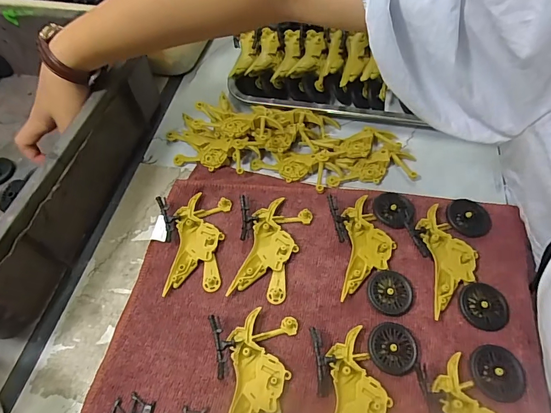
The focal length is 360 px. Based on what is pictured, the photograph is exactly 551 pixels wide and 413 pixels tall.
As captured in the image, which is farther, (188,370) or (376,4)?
(188,370)

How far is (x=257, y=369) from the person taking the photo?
11.03 inches

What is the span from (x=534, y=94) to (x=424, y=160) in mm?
210

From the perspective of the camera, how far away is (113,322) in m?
0.323

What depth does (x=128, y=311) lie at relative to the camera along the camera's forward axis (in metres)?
0.317

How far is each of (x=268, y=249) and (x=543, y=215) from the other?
0.215 m

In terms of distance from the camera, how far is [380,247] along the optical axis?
332mm

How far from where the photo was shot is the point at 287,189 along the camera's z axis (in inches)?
14.93

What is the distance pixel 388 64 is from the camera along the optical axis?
0.221 metres

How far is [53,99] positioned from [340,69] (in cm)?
30.8

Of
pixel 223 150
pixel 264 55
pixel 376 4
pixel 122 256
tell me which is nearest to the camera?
pixel 376 4

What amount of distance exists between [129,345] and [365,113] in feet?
1.112

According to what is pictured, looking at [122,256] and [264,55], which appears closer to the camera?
[122,256]

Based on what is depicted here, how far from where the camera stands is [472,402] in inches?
10.22

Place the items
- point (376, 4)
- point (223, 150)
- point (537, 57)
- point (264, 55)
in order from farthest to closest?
1. point (264, 55)
2. point (223, 150)
3. point (376, 4)
4. point (537, 57)

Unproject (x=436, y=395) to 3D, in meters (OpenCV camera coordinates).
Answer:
(0.115, 0.136, 0.260)

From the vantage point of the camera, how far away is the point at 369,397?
267 millimetres

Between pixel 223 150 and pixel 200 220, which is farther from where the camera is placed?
pixel 223 150

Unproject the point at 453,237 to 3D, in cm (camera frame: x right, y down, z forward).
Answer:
(16.3, 2.8, 33.1)

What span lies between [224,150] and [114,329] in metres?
0.205

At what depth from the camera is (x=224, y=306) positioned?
31.7 centimetres

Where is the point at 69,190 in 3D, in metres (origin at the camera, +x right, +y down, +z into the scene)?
(-0.193, -0.015, 0.340)

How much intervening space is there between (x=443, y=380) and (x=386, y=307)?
6.5 cm
